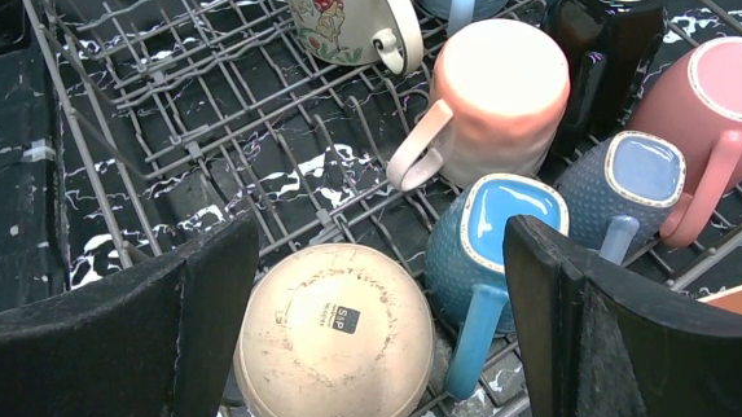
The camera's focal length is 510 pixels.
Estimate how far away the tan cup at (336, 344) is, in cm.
23.2
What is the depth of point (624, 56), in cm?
31.6
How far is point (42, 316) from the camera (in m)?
0.074
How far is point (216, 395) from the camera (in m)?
0.115
